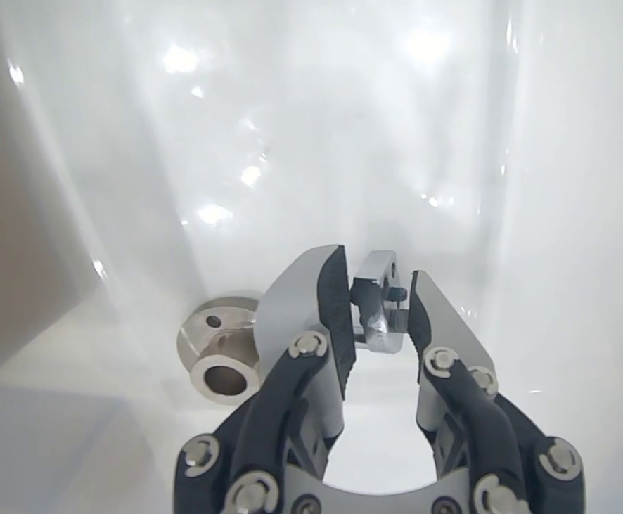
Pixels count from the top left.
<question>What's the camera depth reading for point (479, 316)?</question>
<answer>It's about 5.6 inches away.</answer>
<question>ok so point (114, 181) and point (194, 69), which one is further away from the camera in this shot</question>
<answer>I'd go with point (114, 181).</answer>
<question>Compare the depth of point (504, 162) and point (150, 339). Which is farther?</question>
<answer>point (150, 339)</answer>
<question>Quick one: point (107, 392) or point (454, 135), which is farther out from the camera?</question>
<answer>Point (107, 392) is more distant.</answer>
